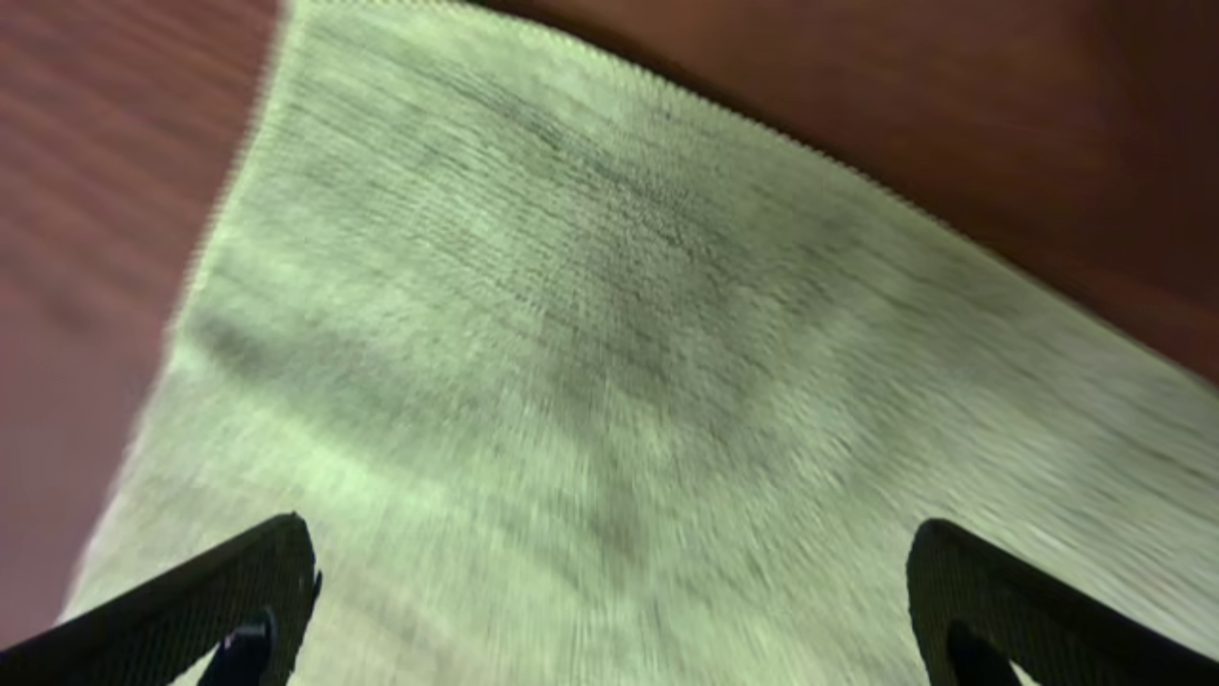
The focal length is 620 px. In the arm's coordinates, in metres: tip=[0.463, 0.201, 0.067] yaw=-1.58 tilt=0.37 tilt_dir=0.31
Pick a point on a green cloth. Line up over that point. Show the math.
Green cloth: at (612, 368)
Where the gripper would land: (638, 447)
Error right in the image ≈ -0.007 m
Error up in the image ≈ 0.022 m
Image right, in the arm's axes = (cos(yaw), sin(yaw)) = (cos(-1.58), sin(-1.58)) = (-0.009, -1.000)
Image up, in the arm's axes = (-sin(yaw), cos(yaw)) = (1.000, -0.009)
Move = error right × image right + error up × image up = -0.007 × (-0.009, -1.000) + 0.022 × (1.000, -0.009) = (0.022, 0.007) m
Target = tip + move = (0.463, 0.201) + (0.022, 0.007) = (0.485, 0.208) m
Length of the move = √(0.022² + 0.007²) = 0.023 m
Lined up before the move (within 0.02 m)? 0.023 ≥ 0.02, so no
